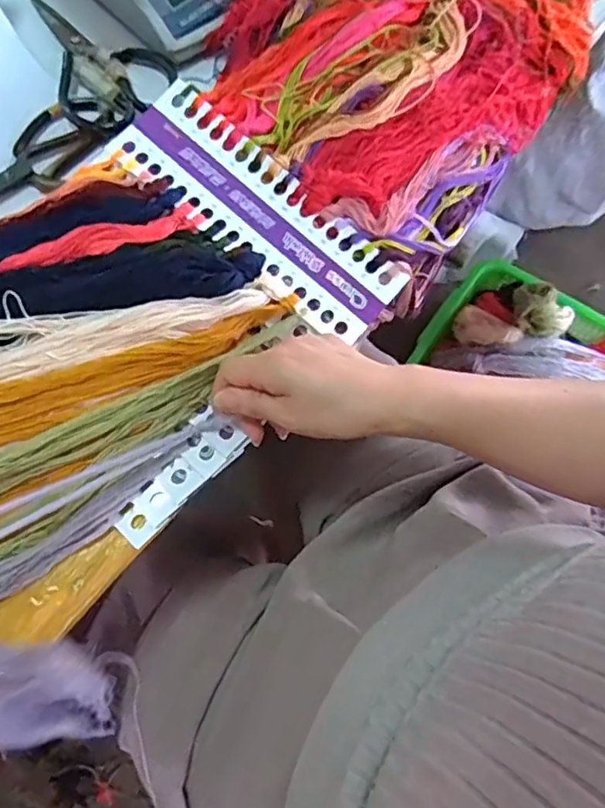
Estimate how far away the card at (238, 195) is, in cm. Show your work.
Edges: (142, 114), (387, 317)
Real span ~ 24.5 cm
Span in pixels = sqrt((387 - 142)**2 + (317 - 114)**2) = 318 px
Focal length ~ 620 px
Distance from the camera = focal length * real span / span in pixels = 620 * 24.5 / 318 = 47.8 cm
